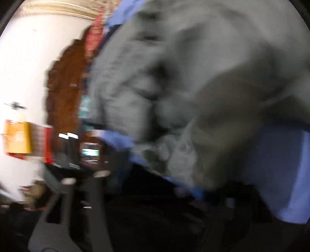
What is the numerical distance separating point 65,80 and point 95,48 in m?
0.458

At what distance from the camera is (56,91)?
80.8 centimetres

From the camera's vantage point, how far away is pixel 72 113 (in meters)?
0.924

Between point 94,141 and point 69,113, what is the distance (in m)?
0.468

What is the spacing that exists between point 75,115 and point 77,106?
9.4 centimetres

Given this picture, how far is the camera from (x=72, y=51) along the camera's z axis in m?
0.861

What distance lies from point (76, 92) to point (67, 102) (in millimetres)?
136

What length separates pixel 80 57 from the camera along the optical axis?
92.7 cm

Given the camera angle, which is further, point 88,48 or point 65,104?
point 65,104

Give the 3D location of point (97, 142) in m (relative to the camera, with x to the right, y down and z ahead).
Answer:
(-0.400, 0.137, 0.724)

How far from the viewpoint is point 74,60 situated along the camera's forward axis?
0.892m

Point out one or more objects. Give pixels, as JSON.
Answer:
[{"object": "orange box", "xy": [18, 138]}]

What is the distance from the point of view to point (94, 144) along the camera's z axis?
2.431 feet

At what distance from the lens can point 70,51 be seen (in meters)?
0.844

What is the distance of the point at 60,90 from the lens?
836 millimetres

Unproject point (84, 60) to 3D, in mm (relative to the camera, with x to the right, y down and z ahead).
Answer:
(-756, -651, 962)

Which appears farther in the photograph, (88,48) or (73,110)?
(73,110)
